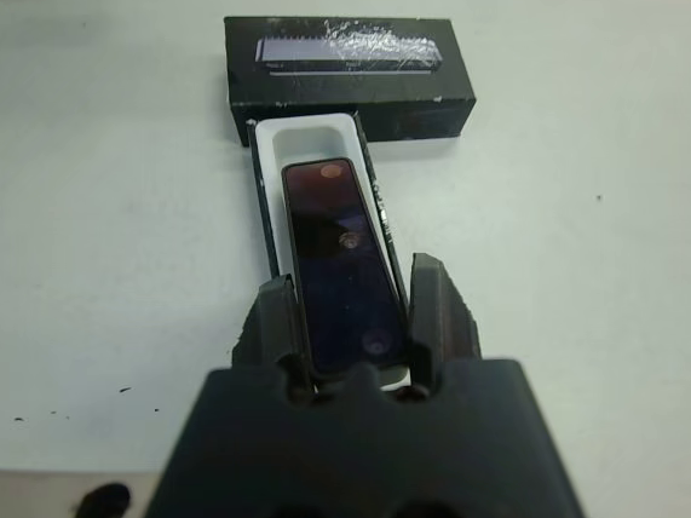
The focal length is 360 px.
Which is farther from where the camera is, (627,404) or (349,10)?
(349,10)

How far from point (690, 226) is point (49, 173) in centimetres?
33.5

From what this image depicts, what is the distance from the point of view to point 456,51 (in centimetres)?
19.3

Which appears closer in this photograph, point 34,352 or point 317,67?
point 34,352

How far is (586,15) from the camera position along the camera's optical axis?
25.6cm

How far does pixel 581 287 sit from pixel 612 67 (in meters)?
0.17

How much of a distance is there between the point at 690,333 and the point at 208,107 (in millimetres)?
273

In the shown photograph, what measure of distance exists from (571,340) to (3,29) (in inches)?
13.50

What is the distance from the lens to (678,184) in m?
0.20

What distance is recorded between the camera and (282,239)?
142 millimetres

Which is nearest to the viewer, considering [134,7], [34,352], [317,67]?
[34,352]

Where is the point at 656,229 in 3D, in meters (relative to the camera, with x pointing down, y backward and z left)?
(-0.017, -0.189, -0.174)

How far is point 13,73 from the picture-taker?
19.6 cm

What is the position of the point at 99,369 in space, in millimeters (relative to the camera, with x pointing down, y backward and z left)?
(44, -144, 96)

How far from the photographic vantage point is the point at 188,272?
0.16 meters

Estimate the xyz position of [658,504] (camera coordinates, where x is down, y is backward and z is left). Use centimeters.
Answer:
(10.6, -13.6, -13.5)

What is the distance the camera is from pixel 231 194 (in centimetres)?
17.8

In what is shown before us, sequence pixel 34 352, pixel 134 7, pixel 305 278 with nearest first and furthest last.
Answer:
pixel 305 278 < pixel 34 352 < pixel 134 7

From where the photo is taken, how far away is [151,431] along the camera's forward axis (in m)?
0.14

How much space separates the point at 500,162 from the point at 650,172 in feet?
0.32

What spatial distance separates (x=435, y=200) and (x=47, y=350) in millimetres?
181

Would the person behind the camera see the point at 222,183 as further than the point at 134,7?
No

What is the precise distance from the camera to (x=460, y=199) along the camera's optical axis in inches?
7.37
